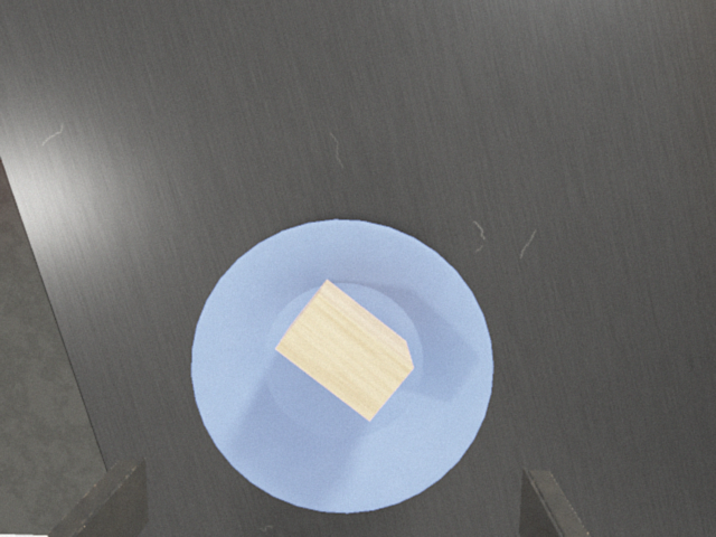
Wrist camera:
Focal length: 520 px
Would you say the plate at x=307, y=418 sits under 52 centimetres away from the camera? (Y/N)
Y
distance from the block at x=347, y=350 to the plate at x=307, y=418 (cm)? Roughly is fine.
8
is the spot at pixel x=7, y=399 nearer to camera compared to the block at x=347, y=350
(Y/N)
N
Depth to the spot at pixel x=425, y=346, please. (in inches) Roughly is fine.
11
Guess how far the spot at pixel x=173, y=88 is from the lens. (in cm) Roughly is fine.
28
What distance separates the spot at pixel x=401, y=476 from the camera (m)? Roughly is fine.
0.29
